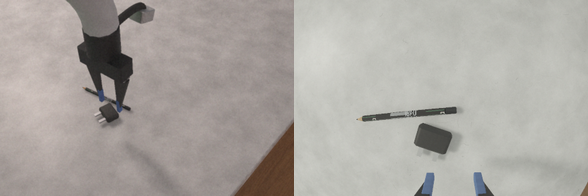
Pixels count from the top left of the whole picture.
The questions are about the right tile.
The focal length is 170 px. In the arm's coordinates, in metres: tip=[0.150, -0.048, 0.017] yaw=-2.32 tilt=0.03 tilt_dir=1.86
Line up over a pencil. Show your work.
Pencil: at (409, 114)
Spot straight below the gripper: (454, 147)
Offset right in the image ~ -0.056 m
Offset up in the image ~ 0.049 m
Image right, in the arm's axes = (cos(yaw), sin(yaw)) = (cos(-2.32), sin(-2.32)) = (-0.681, -0.732)
Image up, in the arm's axes = (-sin(yaw), cos(yaw)) = (0.732, -0.681)
Move = offset right * image right + offset up * image up = -0.056 * (-0.681, -0.732) + 0.049 * (0.732, -0.681) = (0.074, 0.008) m
Target = tip + move = (0.150, -0.048) + (0.074, 0.008) = (0.224, -0.040) m
Distance to move = sqrt(0.074**2 + 0.008**2) = 0.074 m
Lined up to begin with (within 0.02 m)? 0.074 >= 0.02, so no
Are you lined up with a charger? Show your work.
Charger: at (432, 140)
Spot straight below the gripper: (454, 147)
Offset right in the image ~ -0.028 m
Offset up in the image ~ 0.018 m
Image right, in the arm's axes = (cos(yaw), sin(yaw)) = (cos(-2.32), sin(-2.32)) = (-0.681, -0.732)
Image up, in the arm's axes = (-sin(yaw), cos(yaw)) = (0.732, -0.681)
Move = offset right * image right + offset up * image up = -0.028 * (-0.681, -0.732) + 0.018 * (0.732, -0.681) = (0.032, 0.008) m
Target = tip + move = (0.150, -0.048) + (0.032, 0.008) = (0.182, -0.040) m
Distance to move = sqrt(0.032**2 + 0.008**2) = 0.033 m
Lined up (within 0.02 m)? 0.033 >= 0.02, so no
